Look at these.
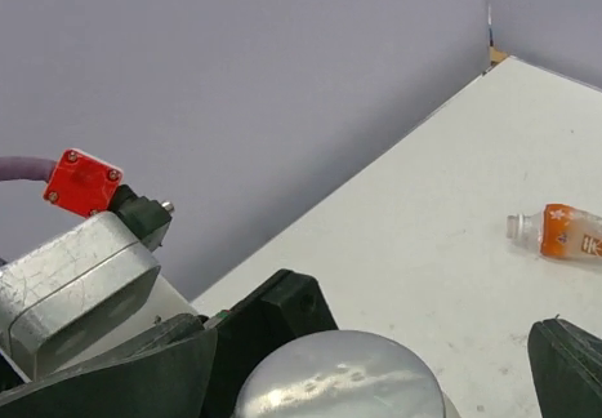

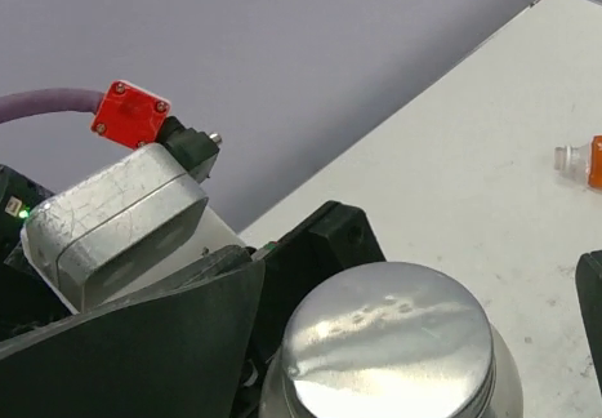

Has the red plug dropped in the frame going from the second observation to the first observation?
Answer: Yes.
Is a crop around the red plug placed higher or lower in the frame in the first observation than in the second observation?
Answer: Lower.
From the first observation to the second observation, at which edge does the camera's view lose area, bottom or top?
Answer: Top.
